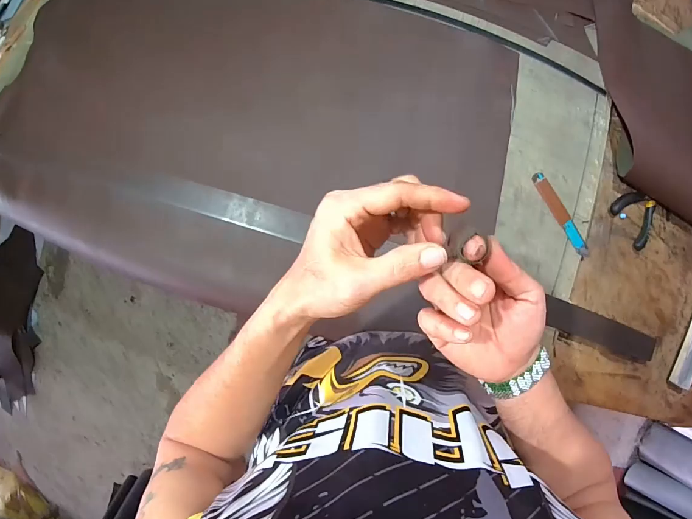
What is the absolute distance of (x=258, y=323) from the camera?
0.942 ft

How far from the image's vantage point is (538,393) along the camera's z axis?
284mm

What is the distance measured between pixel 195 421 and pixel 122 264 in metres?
0.394

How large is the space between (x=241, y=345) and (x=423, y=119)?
0.422 metres

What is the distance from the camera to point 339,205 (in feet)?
0.806

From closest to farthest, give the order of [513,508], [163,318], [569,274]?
1. [513,508]
2. [569,274]
3. [163,318]

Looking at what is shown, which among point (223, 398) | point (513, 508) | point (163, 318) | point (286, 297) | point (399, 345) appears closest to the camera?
point (513, 508)

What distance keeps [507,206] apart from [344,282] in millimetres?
396

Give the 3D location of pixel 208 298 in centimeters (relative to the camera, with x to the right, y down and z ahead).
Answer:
(-21.8, 5.7, 56.1)

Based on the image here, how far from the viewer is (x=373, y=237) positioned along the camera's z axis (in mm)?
295

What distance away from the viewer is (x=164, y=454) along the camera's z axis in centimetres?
30.1

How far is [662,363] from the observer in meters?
0.536

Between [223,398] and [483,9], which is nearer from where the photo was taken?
[223,398]

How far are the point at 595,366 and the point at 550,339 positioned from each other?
0.439 feet

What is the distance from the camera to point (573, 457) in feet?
0.926

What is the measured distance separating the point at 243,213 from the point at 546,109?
525 mm

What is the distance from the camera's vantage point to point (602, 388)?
536 millimetres

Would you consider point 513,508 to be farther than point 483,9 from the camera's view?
No

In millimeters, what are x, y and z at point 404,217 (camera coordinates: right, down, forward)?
(45, -33, 292)

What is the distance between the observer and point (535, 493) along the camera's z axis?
0.203 metres

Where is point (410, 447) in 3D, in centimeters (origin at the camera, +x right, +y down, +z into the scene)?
(4.2, 12.9, 23.2)

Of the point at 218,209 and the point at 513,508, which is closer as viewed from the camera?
the point at 513,508

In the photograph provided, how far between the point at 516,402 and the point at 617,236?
0.459 meters
